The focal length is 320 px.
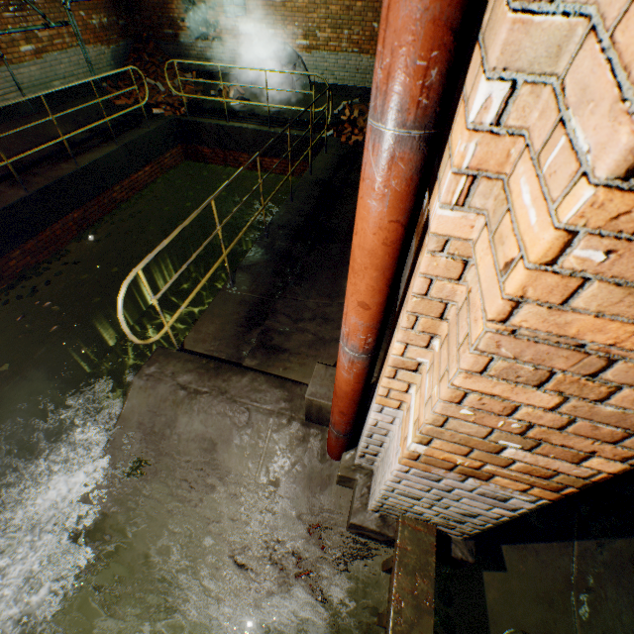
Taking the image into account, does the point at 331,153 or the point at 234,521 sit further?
the point at 331,153

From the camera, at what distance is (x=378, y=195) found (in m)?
0.98

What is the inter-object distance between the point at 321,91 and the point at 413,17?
10.8m

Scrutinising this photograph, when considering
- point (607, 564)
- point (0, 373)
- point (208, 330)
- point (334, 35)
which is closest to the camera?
point (607, 564)

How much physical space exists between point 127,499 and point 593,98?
354 centimetres

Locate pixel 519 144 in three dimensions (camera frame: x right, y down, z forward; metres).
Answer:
(0.44, -0.38, 0.69)

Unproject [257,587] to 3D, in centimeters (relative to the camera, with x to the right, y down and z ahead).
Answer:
(-44, 200, 234)

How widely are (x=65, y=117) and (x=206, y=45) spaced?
15.3 feet

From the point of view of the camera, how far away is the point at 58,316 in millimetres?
7152

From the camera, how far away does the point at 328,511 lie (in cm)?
261

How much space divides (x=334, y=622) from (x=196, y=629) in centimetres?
100

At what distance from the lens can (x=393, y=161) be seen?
891mm

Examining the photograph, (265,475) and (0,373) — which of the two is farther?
(0,373)

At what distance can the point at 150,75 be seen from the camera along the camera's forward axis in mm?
9828

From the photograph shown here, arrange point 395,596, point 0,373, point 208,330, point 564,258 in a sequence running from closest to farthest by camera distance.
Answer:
point 564,258
point 395,596
point 208,330
point 0,373

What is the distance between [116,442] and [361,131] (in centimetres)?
898

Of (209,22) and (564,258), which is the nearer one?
(564,258)

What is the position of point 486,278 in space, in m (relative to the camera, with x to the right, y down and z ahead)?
(0.41, -0.09, 0.77)

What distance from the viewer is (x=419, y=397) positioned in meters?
1.39

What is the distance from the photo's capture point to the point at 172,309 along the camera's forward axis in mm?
10344

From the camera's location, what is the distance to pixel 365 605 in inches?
90.0

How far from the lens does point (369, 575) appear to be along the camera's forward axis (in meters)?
2.39

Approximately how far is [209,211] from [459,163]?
1174 centimetres
